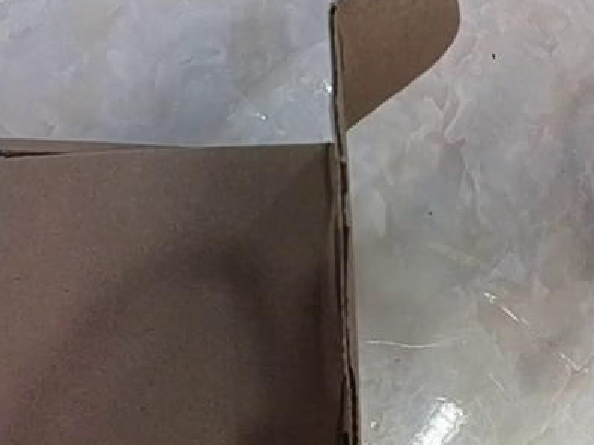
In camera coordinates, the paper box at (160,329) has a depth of 15.5 cm.
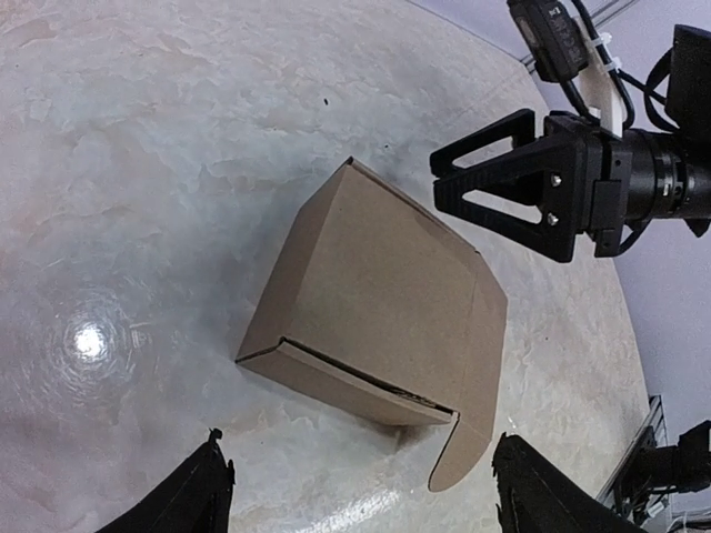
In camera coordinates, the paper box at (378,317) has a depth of 18.0 cm.
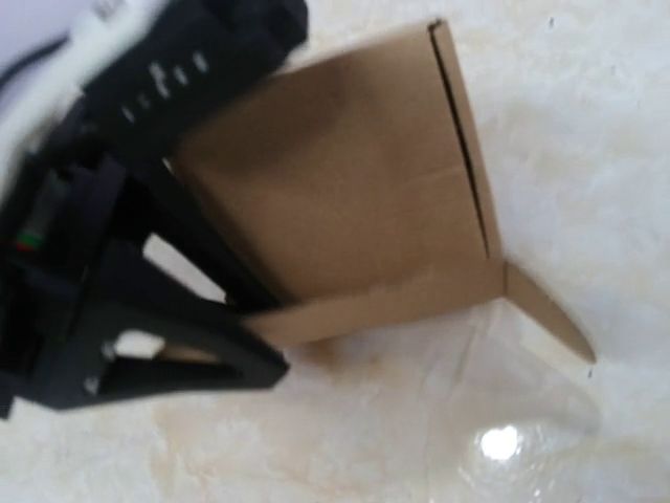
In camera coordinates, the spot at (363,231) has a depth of 19.8 cm.
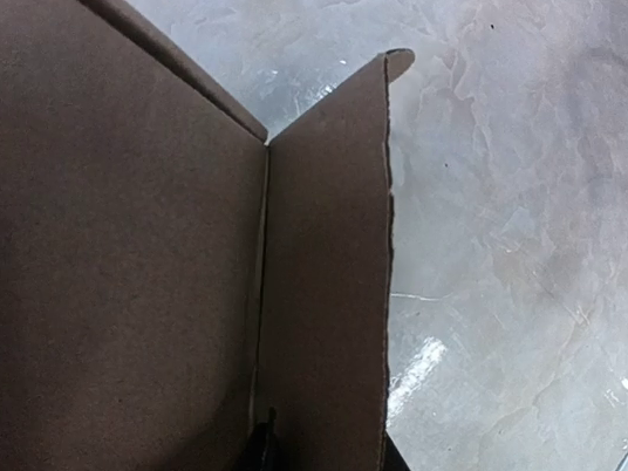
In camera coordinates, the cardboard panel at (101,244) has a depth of 7.1 cm.
